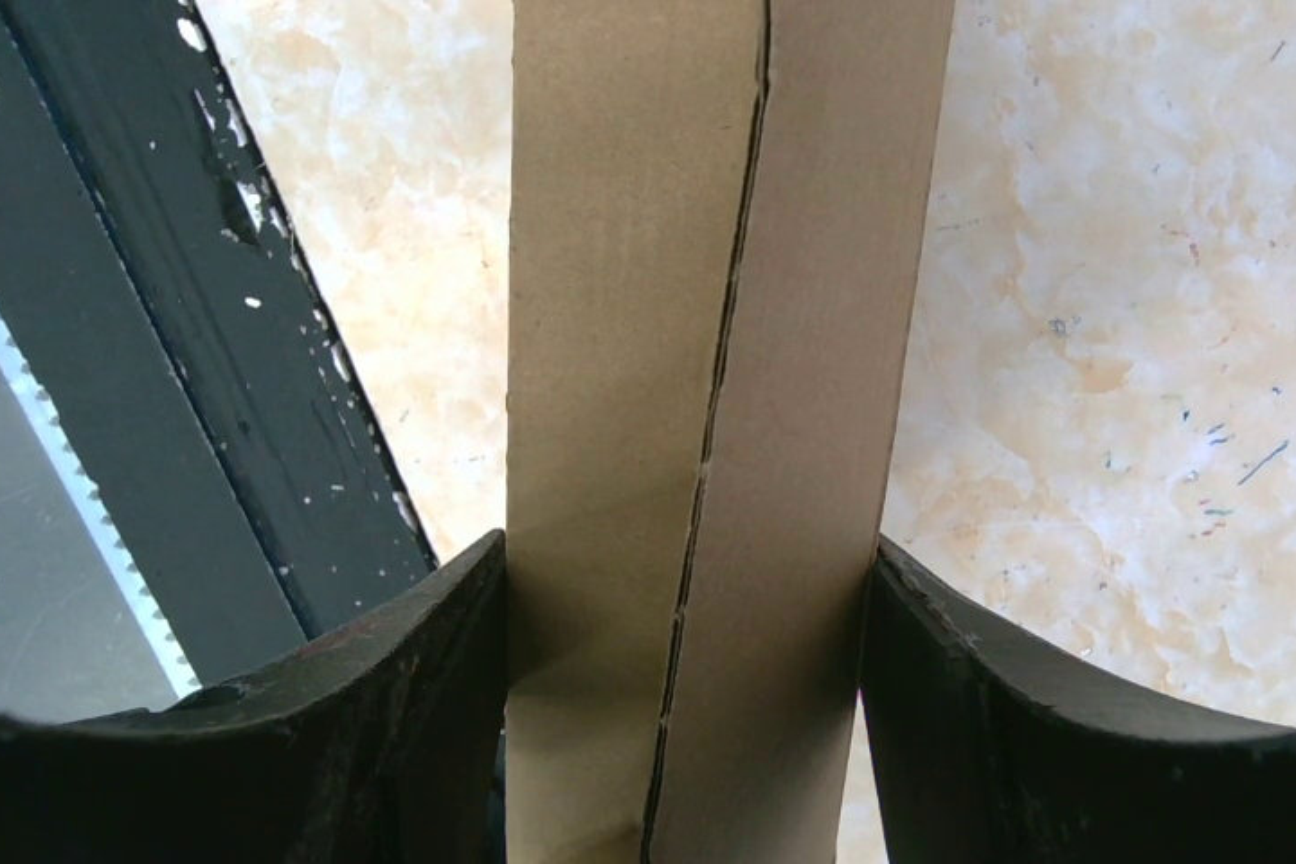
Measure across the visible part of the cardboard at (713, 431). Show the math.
Real size ~ 5.8 cm
Opposite edges: (510, 428), (892, 434)
Size in pixels = sqrt((892 - 510)**2 + (434 - 428)**2) = 382 px
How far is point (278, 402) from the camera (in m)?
0.306
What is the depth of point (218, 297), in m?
0.296
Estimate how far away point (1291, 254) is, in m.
0.289
